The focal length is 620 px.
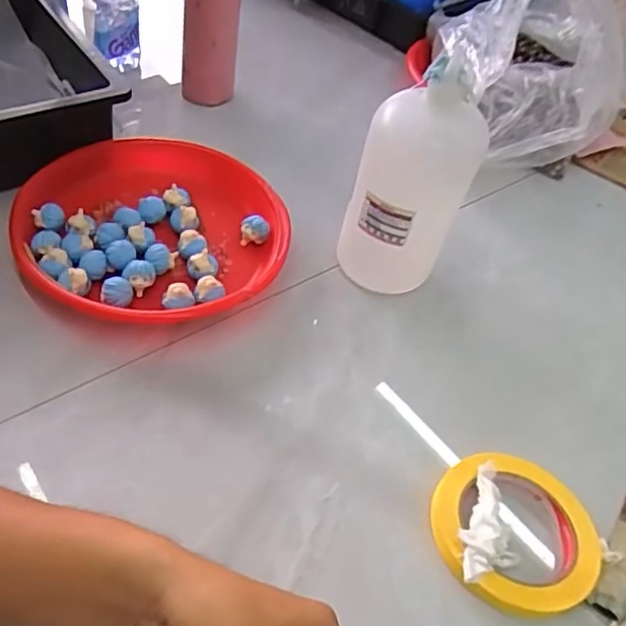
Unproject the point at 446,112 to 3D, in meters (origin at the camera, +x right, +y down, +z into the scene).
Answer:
(0.097, -0.153, 0.488)

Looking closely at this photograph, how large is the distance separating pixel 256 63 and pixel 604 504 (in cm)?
70.6

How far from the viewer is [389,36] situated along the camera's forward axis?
0.966 metres

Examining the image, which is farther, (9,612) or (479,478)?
(479,478)

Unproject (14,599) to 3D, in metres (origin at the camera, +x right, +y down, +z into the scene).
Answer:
(-0.165, 0.158, 0.322)

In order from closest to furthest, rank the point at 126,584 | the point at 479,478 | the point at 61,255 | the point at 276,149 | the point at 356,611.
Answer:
the point at 126,584, the point at 356,611, the point at 479,478, the point at 61,255, the point at 276,149

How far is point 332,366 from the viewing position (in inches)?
20.85

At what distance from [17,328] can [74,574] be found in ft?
0.845

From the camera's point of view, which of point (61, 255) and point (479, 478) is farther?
point (61, 255)

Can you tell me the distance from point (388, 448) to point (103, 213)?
35.4cm

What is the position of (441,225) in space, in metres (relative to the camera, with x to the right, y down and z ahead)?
(0.103, -0.073, 0.539)

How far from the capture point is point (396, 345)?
56.0 centimetres

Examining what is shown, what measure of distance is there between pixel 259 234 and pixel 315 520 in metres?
0.277

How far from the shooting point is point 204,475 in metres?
0.445

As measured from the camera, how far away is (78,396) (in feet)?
1.532

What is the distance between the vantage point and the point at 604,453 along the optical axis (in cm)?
52.6

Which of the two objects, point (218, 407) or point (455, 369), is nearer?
point (218, 407)

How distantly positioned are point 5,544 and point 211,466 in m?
0.160

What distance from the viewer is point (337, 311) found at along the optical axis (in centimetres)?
57.4

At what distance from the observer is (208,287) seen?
1.745ft

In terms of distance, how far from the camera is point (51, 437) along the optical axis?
0.440 meters

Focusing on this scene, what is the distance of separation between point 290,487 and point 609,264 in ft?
1.413

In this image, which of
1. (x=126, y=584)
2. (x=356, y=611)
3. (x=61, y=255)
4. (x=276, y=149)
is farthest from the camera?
(x=276, y=149)
